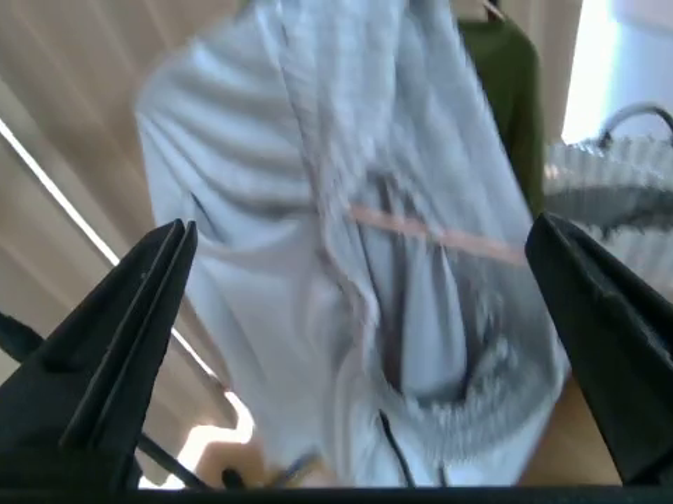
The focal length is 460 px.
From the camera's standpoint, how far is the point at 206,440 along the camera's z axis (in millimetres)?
1188

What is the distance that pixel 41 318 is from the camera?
0.799 metres

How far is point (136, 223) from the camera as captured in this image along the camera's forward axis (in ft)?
2.524

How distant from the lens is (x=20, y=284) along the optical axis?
75.1 centimetres

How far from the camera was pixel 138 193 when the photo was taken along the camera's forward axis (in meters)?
0.740

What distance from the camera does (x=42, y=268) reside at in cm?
76.3
